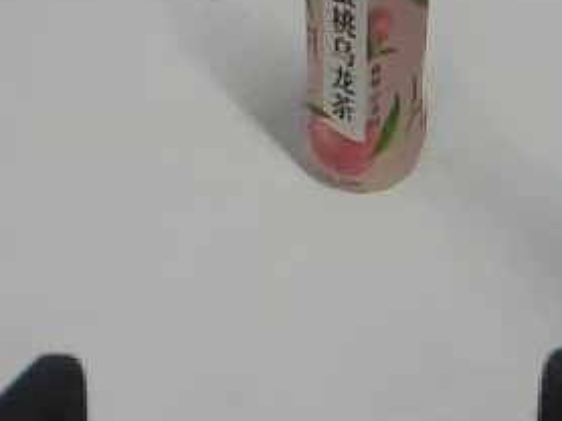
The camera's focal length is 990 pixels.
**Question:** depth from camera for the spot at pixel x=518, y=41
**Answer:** 57.1 centimetres.

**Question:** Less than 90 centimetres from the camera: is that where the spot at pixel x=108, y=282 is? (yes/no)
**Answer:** Yes.

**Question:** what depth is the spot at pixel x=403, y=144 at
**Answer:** 47.6 centimetres.

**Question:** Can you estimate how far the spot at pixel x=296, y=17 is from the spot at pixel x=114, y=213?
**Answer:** 17.9 centimetres.

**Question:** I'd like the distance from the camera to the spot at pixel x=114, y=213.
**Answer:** 48.7 centimetres.

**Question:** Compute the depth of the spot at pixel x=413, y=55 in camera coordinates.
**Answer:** 43.9 centimetres.

